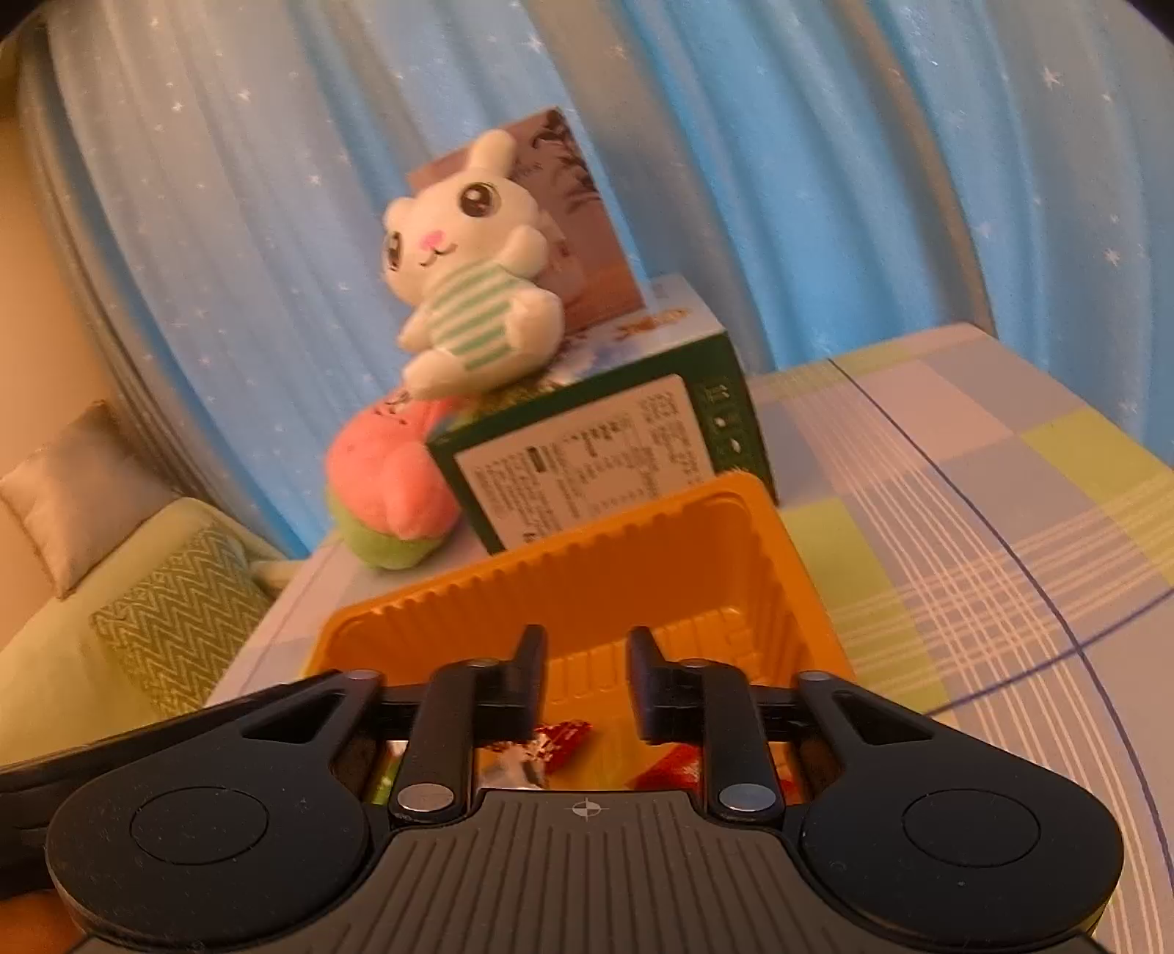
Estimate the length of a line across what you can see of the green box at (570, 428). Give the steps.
Actual size ≈ 20.0 cm
Endpoints: (439, 466), (744, 378)
Size in the image = √((744 - 439)² + (466 - 378)²) = 317 px
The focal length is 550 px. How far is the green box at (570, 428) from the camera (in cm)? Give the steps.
Depth = focal length × actual size / size in the image = 550 × 20.0 / 317 = 34.7 cm
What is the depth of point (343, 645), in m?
0.307
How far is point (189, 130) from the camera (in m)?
0.619
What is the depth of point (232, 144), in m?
0.597
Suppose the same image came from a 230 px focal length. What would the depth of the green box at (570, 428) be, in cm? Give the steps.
Depth = focal length × actual size / size in the image = 230 × 20.0 / 317 = 14.5 cm
